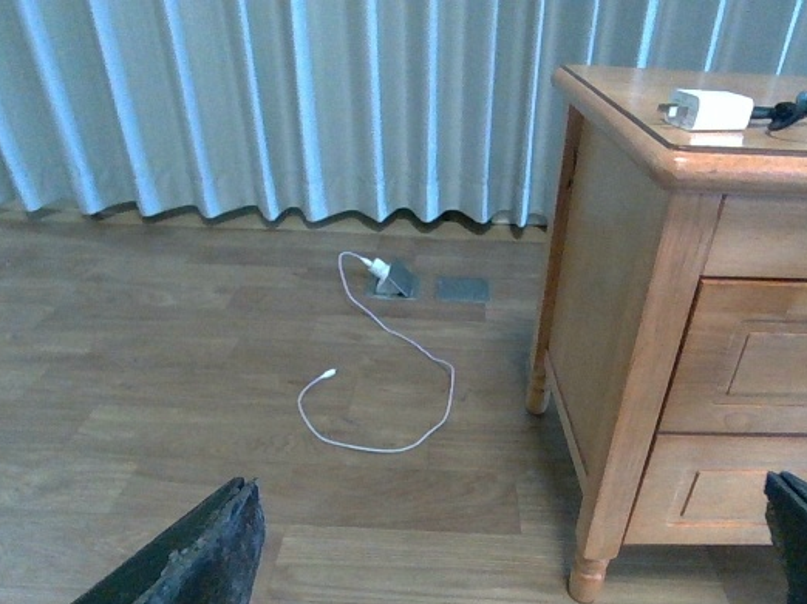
[request] State the distance between the gripper fingertips and the wooden nightstand.
[reply] 0.438 m
